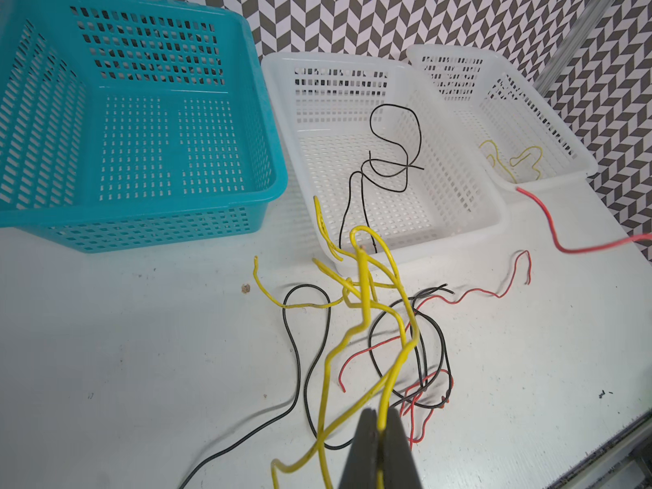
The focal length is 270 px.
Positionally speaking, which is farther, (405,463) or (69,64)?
(69,64)

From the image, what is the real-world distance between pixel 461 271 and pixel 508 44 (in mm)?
568

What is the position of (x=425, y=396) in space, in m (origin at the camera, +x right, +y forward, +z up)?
(0.124, 0.318, -0.178)

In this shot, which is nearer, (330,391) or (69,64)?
(330,391)

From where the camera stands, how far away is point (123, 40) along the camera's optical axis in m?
0.465

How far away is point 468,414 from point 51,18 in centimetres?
70.1

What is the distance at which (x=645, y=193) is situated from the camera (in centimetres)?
51.8

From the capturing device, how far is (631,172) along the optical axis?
1.779ft

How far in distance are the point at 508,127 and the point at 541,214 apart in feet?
0.673

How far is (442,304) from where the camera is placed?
0.385 metres

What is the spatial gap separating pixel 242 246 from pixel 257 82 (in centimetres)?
20.4

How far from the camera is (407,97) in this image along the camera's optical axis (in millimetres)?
503

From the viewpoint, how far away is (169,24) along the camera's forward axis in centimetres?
45.7

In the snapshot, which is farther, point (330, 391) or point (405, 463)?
point (330, 391)

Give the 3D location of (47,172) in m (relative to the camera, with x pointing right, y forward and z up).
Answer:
(-0.295, 0.360, 0.070)

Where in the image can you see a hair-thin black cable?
(407, 166)

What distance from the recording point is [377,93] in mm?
528

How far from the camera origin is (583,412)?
31.6 centimetres
